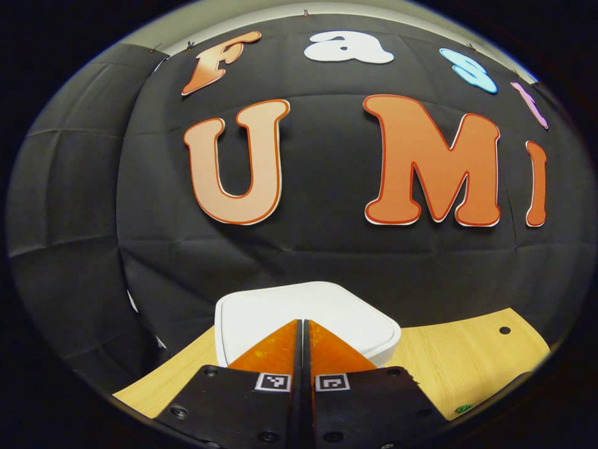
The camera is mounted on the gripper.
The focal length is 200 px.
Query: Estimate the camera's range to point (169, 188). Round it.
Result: The depth is 19in.
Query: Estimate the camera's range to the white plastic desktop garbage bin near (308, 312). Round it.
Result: The depth is 10in.
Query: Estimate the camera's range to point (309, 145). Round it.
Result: The depth is 15in.
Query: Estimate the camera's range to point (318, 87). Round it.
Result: The depth is 14in.
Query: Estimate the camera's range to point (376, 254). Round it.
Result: The depth is 16in.
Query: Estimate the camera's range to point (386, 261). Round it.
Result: The depth is 16in.
